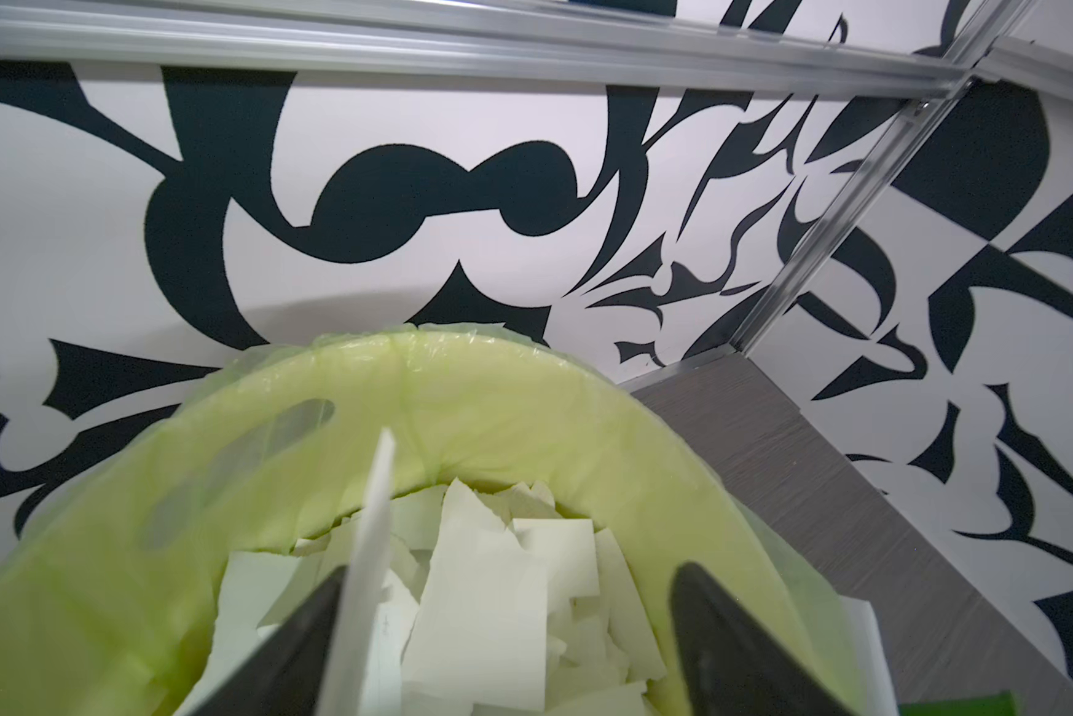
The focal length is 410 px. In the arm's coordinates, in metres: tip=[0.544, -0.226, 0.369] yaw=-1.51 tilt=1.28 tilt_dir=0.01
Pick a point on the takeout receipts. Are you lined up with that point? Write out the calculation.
Takeout receipts: pixel (483, 612)
Where the gripper would land, going straight down: (452, 705)
Gap right in the image ≈ 0.012 m
Gap up in the image ≈ 0.034 m
Image right, in the arm's axes = (cos(yaw), sin(yaw)) = (cos(-1.51), sin(-1.51)) = (0.061, -0.998)
Image up, in the arm's axes = (-sin(yaw), cos(yaw)) = (0.998, 0.061)
Move = gap right × image right + gap up × image up = 0.012 × (0.061, -0.998) + 0.034 × (0.998, 0.061) = (0.035, -0.010) m
Goal = tip + move = (0.544, -0.226) + (0.035, -0.010) = (0.579, -0.236) m
Distance to move = √(0.035² + (-0.010)²) = 0.036 m
Lined up (within 0.02 m)? 0.036 ≥ 0.02, so no
